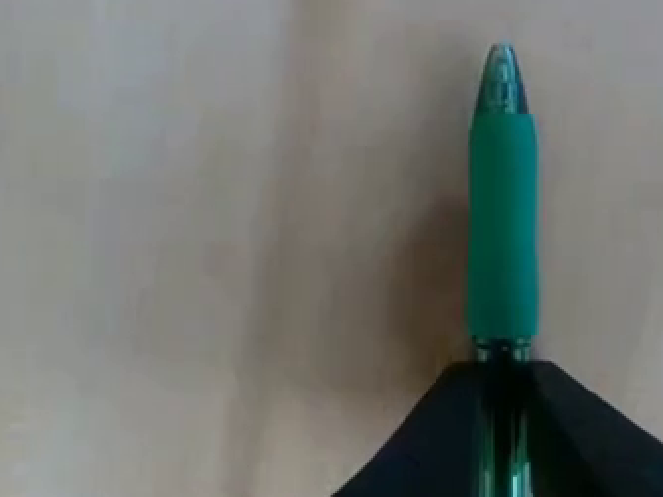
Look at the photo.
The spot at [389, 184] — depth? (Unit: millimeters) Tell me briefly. The camera is separated from the spot at [389, 184] by 103mm.
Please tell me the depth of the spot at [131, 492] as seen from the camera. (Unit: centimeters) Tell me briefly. The spot at [131, 492] appears at a camera distance of 12.1cm.
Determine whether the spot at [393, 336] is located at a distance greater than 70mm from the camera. Yes.
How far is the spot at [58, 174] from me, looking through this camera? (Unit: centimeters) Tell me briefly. From the viewpoint of this photo, the spot at [58, 174] is 11.5cm away.
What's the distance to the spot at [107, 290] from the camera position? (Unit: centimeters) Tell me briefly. The distance from the camera to the spot at [107, 290] is 11.6cm.
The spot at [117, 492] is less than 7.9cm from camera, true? No.
